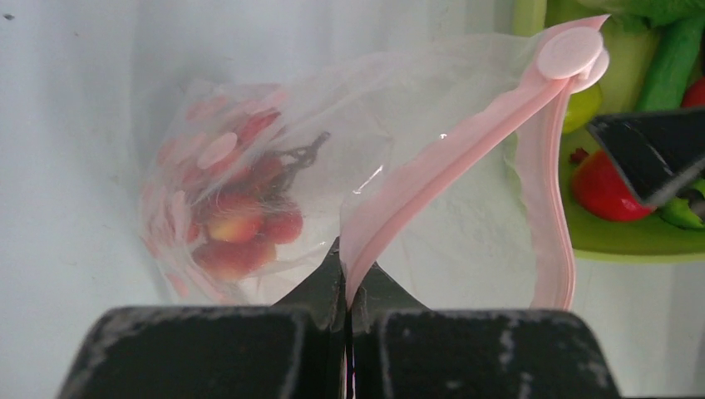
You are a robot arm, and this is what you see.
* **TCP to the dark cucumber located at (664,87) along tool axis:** 23.2cm
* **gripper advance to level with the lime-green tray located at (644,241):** 10.7cm
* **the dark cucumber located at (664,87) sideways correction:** 31.2cm to the right
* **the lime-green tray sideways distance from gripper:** 28.0cm to the right
